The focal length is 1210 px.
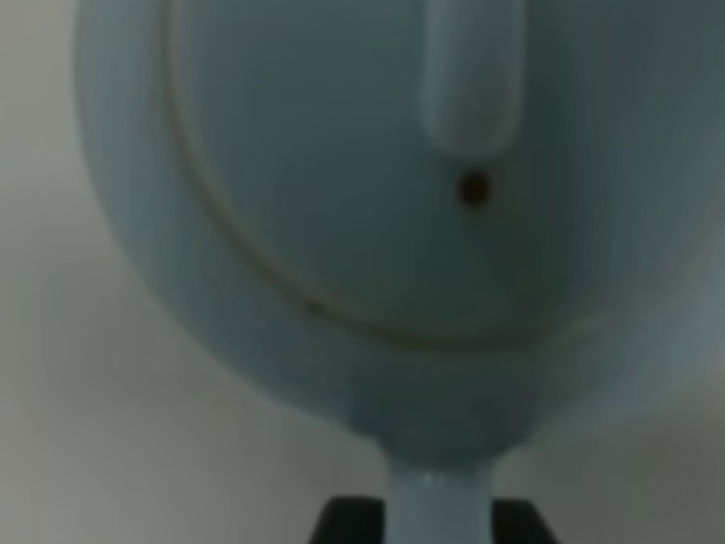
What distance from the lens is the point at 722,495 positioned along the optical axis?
213 mm

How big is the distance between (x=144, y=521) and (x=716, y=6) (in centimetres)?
18.0

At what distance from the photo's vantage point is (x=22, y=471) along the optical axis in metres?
0.31

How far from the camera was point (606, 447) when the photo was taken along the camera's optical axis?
0.727 ft

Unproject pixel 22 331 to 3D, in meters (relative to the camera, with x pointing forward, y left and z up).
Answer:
(0.296, 0.082, -0.014)

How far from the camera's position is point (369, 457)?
250 millimetres

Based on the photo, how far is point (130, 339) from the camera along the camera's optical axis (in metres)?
0.28

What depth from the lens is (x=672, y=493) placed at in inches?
8.58

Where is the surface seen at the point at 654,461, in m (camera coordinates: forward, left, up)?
(0.218, -0.052, -0.034)

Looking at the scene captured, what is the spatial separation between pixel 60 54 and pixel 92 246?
0.04 m

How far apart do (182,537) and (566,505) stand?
0.10m

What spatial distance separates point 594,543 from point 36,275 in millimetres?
143

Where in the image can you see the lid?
[471,64]

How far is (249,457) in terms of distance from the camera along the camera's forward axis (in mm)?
267

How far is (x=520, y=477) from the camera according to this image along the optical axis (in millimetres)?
233
